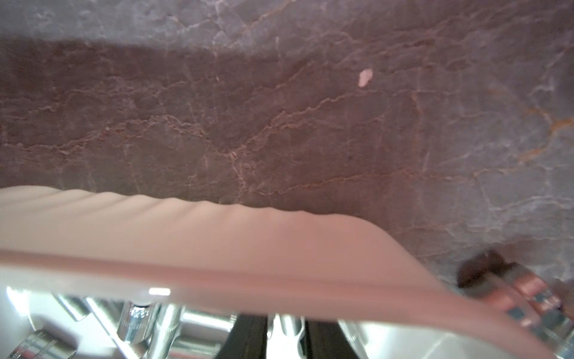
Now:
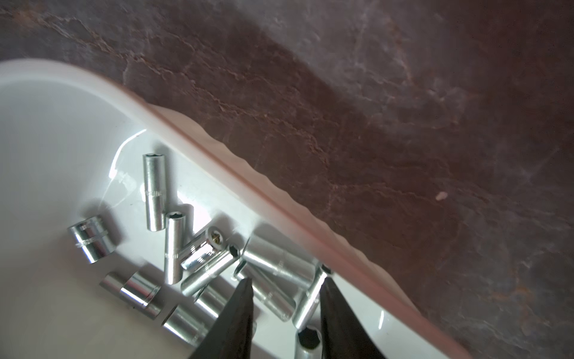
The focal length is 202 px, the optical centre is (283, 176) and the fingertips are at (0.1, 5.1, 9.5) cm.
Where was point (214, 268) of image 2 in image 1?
[165, 322]
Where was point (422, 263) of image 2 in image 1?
[398, 175]
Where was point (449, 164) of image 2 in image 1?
[347, 31]
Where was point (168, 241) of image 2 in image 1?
[101, 322]
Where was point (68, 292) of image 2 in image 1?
out of view
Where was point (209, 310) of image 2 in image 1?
out of view
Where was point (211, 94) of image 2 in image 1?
[44, 144]
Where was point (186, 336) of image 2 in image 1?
out of view
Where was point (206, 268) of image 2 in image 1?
[157, 326]
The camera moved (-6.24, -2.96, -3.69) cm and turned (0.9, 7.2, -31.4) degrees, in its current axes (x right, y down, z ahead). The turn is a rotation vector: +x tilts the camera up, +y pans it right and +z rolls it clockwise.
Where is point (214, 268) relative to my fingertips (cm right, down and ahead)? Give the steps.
In image 1: (165, 322)
Lens distortion: small
Without the rotation = (165, 322) rotated by (-0.9, -7.2, 31.4) degrees = (58, 243)
Shift in x = 58 - 214 = -156 px
Pixels from centre = 58 - 283 = -225 px
Depth = (focal length * move right - pixels from centre * move ahead) / shift = (202 * (-6.24) - (-225) * (-3.69)) / (-156) = (-1260.48 - 830.25) / (-156) = -2090.73 / (-156) = 13.4 cm
Right of the camera ~ -4.6 cm
Down from the camera ~ 5.7 cm
From the fingertips = (right, down, depth) - fingertips = (-4.6, 5.7, 13.4) - (0.1, 5.1, 9.5) = (-4.7, 0.6, 3.9) cm
Would the fingertips close on that exact spot? no
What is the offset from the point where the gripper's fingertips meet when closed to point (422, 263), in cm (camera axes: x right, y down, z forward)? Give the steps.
In image 1: (398, 175)
Lens distortion: small
Without the rotation = (398, 175) rotated by (-0.9, -7.2, 31.4) degrees = (352, 228)
Shift in x = 352 - 422 = -70 px
Pixels from centre = 352 - 283 = 69 px
Depth = (focal length * move right - pixels from centre * move ahead) / shift = (202 * (-6.24) - 69 * (-3.69)) / (-70) = (-1260.48 - (-254.61)) / (-70) = -1005.87 / (-70) = 14.4 cm
Right of the camera ~ 10.0 cm
Down from the camera ~ 5.7 cm
From the fingertips = (right, down, depth) - fingertips = (10.0, 5.7, 14.4) - (0.1, 5.1, 9.5) = (9.9, 0.6, 4.9) cm
Would the fingertips close on that exact spot? no
